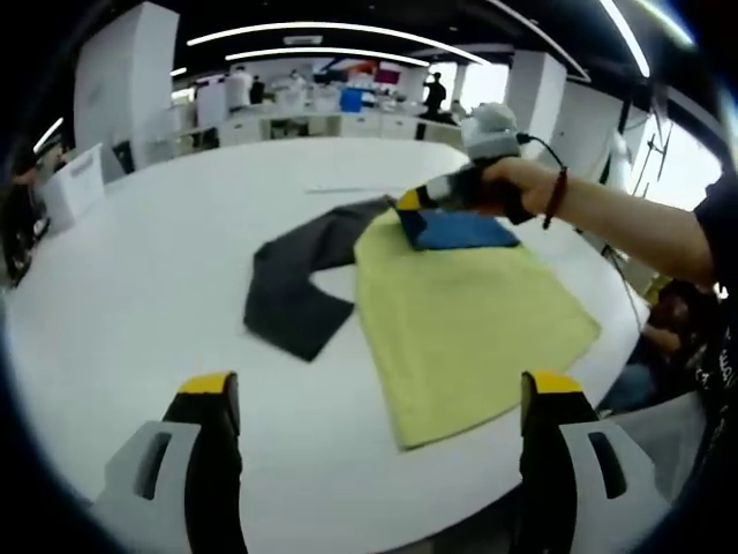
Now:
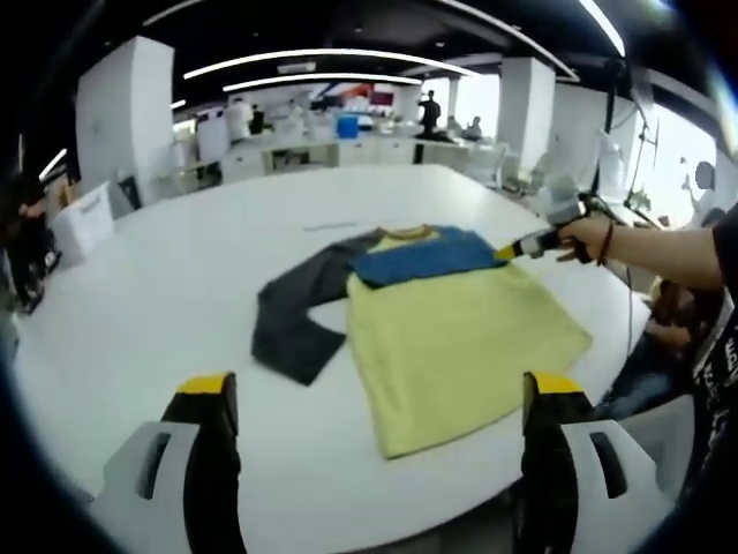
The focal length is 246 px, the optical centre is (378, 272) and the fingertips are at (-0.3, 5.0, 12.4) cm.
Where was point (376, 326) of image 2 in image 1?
[387, 299]
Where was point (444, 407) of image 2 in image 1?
[462, 391]
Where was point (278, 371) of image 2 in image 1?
[276, 344]
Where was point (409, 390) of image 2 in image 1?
[425, 371]
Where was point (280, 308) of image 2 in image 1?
[279, 272]
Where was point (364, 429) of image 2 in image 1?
[377, 415]
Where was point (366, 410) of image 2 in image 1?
[378, 392]
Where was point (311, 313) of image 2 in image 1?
[315, 278]
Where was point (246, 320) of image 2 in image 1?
[239, 284]
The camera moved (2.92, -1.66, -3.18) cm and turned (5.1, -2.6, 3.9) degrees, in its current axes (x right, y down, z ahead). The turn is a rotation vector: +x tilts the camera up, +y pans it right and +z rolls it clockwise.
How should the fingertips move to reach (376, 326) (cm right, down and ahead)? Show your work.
Match in image 1: (387, 299)
Lens distortion: small
Without the rotation = (387, 299) rotated by (-5.1, 2.6, -3.9) degrees = (401, 320)
Disparity in x = 401 - 376 = 25 px
Pixels from centre = 401 - 378 = 23 px
Depth = (focal length · move right - pixels from centre · move ahead) / disparity = (246 · 2.92 - 23 · (-3.18)) / 25 = (718.32 - (-73.14)) / 25 = 791.46 / 25 = 31.7 cm
Right of the camera ≈ -0.2 cm
Down from the camera ≈ 7.1 cm
From the fingertips = (right, down, depth) - fingertips = (-0.2, 7.1, 31.7) - (-0.3, 5.0, 12.4) = (0.1, 2.1, 19.3) cm
Would the fingertips close on that exact spot? no
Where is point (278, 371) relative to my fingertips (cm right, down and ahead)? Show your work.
Match in image 1: (276, 344)
Lens distortion: too large to triangulate
Estimated depth ≈ 25.5 cm
Right of the camera ≈ -11.7 cm
Down from the camera ≈ 11.6 cm
From the fingertips = (right, down, depth) - fingertips = (-11.7, 11.6, 25.5) - (-0.3, 5.0, 12.4) = (-11.4, 6.6, 13.1) cm
Would the fingertips close on that exact spot? no
